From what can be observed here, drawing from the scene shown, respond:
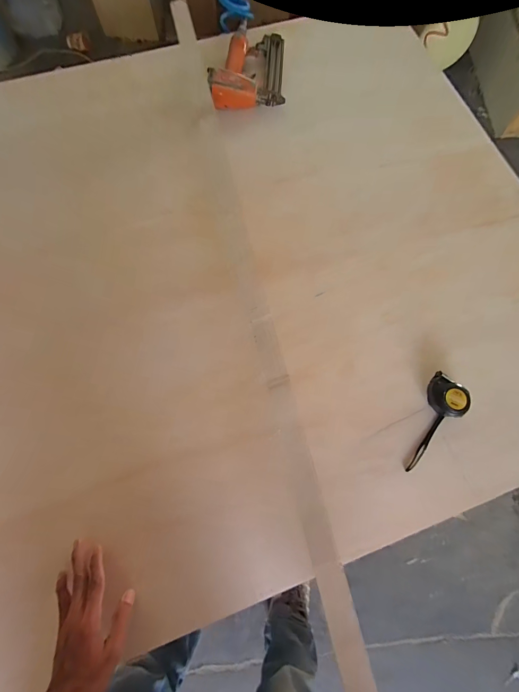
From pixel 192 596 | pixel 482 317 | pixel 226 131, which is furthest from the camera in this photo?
pixel 226 131

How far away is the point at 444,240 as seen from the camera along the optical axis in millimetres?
609

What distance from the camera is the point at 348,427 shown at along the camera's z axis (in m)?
0.534

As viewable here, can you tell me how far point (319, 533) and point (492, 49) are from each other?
1891 mm

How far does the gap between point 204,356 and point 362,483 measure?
373mm

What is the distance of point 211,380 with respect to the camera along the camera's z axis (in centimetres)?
61.9

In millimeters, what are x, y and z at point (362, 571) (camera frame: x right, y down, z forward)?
(316, 691, 936)

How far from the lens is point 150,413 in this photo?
612 millimetres

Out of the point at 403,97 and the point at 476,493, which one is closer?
the point at 476,493

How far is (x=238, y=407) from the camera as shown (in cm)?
58.7

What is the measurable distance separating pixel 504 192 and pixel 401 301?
0.351 metres

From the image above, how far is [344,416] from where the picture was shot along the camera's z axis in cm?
53.7

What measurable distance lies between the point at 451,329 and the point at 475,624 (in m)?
0.949

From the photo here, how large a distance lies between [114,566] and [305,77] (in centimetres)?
106.5

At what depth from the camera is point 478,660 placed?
2.872 feet

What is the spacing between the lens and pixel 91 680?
0.370m

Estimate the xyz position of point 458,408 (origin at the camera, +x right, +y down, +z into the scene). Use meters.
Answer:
(0.326, 0.102, 0.501)

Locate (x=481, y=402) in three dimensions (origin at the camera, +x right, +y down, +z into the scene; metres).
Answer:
(0.389, 0.099, 0.537)

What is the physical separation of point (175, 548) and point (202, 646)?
59.1 centimetres

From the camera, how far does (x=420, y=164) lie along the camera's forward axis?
64.4cm

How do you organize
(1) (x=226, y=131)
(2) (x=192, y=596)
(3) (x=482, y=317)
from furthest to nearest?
(1) (x=226, y=131)
(3) (x=482, y=317)
(2) (x=192, y=596)

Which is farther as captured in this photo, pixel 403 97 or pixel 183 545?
pixel 403 97

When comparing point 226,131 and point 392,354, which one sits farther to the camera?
point 226,131
